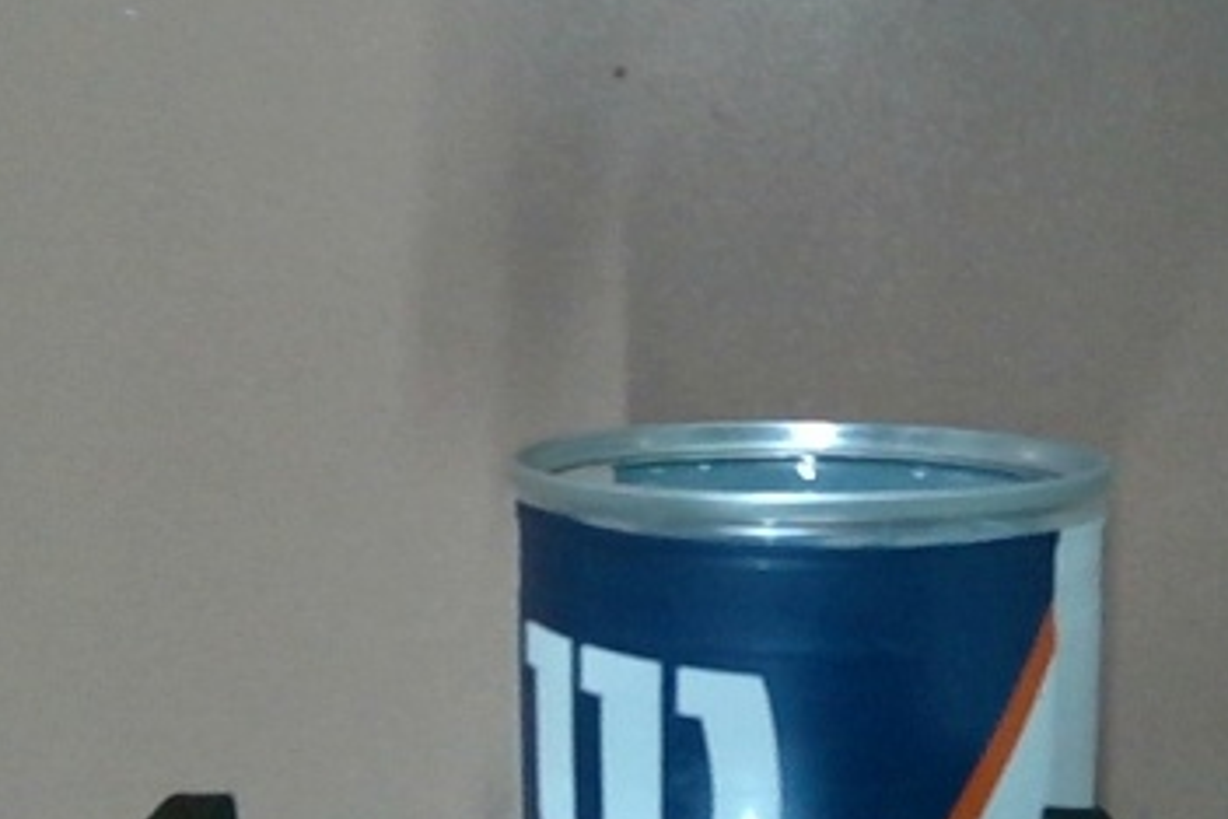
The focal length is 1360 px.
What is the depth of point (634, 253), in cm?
21.5
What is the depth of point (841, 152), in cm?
20.9
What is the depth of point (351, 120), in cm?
22.0
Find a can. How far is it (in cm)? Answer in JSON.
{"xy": [809, 638], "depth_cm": 14.1}
